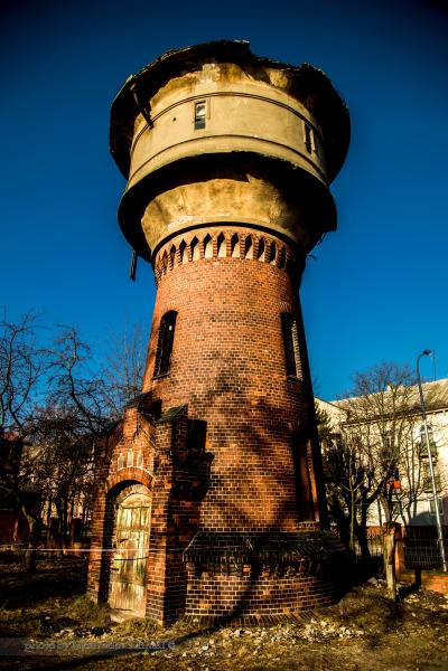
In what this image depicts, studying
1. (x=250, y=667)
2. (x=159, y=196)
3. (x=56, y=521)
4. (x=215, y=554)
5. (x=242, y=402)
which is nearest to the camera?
(x=250, y=667)

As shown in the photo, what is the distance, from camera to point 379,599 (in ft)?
31.3

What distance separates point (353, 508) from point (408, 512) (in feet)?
29.9

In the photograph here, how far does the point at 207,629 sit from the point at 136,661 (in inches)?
61.8

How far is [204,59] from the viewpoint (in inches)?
444

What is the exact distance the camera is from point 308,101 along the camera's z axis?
12.2 meters

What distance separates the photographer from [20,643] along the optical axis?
22.6ft

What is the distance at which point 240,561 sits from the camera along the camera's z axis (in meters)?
7.86

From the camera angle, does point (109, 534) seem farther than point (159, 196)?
No

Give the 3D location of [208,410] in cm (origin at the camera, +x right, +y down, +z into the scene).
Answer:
(-31, 153, 917)

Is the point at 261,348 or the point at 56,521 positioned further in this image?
the point at 56,521

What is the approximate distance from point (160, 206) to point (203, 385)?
469 cm

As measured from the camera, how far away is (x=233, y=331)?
9836 millimetres

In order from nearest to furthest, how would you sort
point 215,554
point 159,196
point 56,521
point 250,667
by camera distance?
point 250,667, point 215,554, point 159,196, point 56,521

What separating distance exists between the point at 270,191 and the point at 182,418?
5.72 metres

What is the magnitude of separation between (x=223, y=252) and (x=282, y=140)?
10.6 ft

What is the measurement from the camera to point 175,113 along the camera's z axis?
1155cm

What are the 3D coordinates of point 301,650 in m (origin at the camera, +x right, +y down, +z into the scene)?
(1.14, 4.61, 6.63)

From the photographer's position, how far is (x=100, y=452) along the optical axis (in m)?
10.2

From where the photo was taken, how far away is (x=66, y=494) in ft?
61.1

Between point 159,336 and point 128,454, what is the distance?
3001mm

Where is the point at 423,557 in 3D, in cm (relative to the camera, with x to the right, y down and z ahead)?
(836, 929, 1897)

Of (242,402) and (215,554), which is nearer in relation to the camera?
(215,554)
